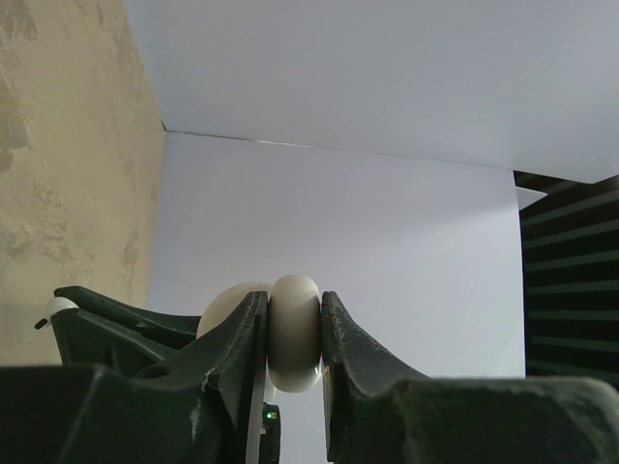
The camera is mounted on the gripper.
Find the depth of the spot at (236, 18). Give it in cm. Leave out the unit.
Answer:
55.0
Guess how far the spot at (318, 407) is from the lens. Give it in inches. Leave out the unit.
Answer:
30.4
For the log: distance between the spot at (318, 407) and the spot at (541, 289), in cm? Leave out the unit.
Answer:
212.3
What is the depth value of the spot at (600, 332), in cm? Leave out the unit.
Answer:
197.5
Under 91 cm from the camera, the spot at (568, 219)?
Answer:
No.
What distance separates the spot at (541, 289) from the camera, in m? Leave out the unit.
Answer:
2.350
